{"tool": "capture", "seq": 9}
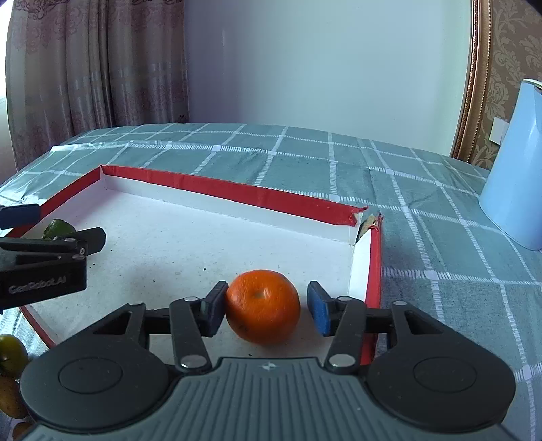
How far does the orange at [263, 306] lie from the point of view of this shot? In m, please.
0.115
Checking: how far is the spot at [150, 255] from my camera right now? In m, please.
0.197
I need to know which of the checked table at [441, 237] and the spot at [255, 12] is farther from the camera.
spot at [255, 12]
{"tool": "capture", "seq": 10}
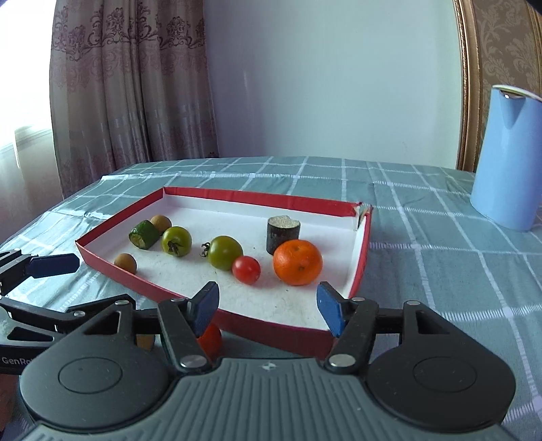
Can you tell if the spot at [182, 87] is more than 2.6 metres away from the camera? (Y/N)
N
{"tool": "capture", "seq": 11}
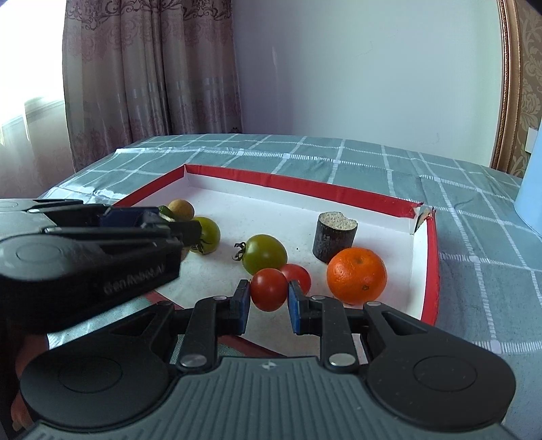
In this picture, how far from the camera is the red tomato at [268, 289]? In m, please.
0.126
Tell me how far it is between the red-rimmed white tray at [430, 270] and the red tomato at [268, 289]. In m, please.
0.128
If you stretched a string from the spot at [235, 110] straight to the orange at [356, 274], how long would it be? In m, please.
1.311
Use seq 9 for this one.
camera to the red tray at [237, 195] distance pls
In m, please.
0.231
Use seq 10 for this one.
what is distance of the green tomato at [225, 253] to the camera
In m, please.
0.242
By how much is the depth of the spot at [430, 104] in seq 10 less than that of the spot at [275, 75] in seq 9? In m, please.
0.165
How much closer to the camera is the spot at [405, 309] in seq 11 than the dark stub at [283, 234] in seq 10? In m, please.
0.093
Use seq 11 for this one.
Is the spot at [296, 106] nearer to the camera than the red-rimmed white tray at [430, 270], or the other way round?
red-rimmed white tray at [430, 270]
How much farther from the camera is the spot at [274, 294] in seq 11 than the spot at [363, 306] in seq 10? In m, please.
0.039
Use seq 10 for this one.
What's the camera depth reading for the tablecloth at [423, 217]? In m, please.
0.322
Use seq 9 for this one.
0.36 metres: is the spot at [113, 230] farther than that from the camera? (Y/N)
N
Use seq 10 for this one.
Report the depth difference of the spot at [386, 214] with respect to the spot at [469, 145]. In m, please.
-0.327
